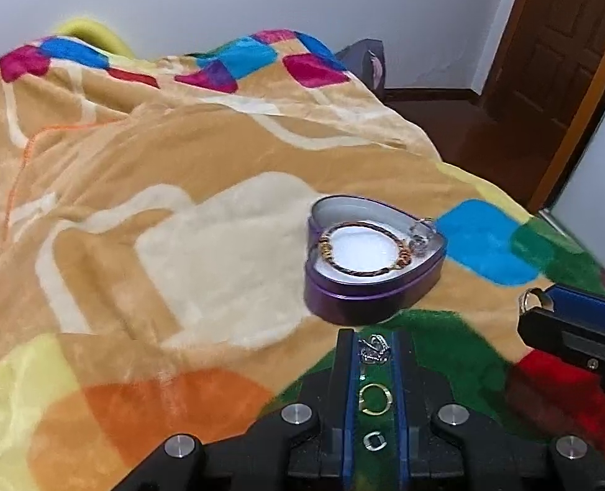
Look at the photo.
Could you estimate how far the surface at (440, 202) is from the camera, in cm?
That's 33.1 cm.
How far from the camera would you say the surface at (587, 67) is, in cm?
Estimated at 128.6 cm.
For this photo, is the surface at (120, 157) or the surface at (77, 304) closer to the camera?
The surface at (77, 304) sits closer.
Identify whichever of the surface at (349, 393) and the surface at (425, 77) lies farther from the camera.
The surface at (425, 77) is further away.
Find the depth of the surface at (489, 247). Give it in cm.
Depth: 29.1 cm.
